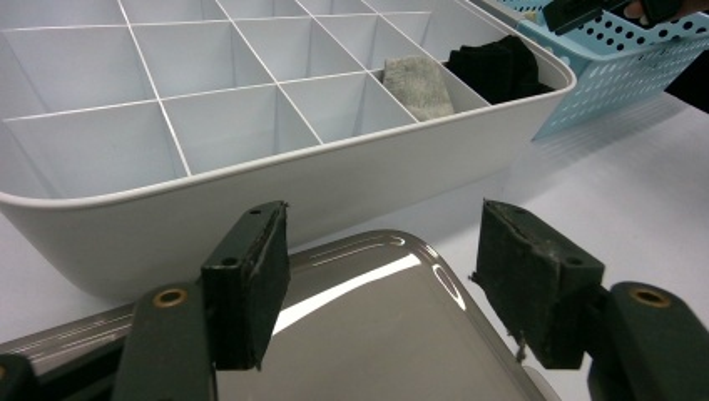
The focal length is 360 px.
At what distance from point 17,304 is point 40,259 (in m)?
0.022

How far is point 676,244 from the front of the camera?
266 millimetres

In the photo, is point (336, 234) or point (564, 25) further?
point (564, 25)

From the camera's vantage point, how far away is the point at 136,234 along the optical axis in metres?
0.127

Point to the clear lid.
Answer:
(360, 335)

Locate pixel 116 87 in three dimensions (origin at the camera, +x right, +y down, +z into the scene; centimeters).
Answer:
(-15.7, -7.4, 23.6)

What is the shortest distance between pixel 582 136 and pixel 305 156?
316 mm

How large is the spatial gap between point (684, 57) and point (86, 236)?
20.23 inches

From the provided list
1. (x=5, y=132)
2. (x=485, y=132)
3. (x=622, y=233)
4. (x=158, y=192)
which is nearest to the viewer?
(x=158, y=192)

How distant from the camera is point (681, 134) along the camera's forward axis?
14.90 inches

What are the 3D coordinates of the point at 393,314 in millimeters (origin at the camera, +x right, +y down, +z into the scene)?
(20, 58, 183)

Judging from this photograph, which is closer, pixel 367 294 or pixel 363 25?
pixel 367 294

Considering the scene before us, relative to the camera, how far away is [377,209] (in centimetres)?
21.3

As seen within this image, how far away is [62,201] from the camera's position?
10.6 centimetres

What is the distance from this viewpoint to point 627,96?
36.3 centimetres

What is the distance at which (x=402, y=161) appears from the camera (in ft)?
0.591

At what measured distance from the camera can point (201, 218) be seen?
5.35 inches

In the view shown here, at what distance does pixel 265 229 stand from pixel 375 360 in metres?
0.111
